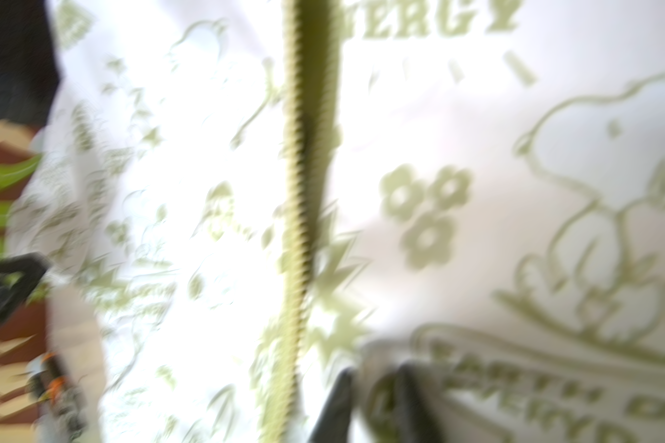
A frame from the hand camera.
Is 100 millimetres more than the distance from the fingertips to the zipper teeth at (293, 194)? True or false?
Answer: True.
